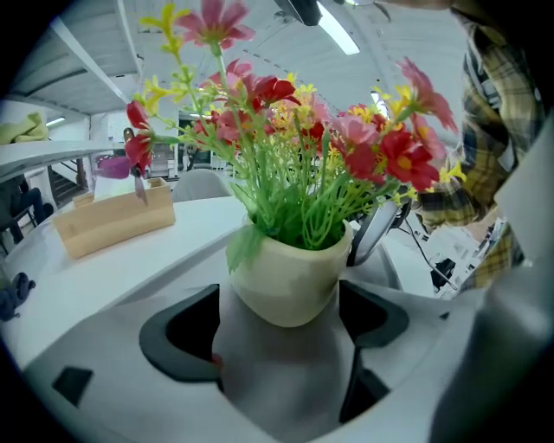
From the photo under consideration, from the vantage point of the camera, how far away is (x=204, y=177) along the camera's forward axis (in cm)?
77.9

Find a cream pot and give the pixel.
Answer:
(286, 278)

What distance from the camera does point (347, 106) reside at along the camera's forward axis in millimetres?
2715

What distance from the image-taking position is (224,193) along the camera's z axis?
32.85 inches

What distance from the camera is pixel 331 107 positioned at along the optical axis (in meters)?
3.032

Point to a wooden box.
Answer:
(113, 226)
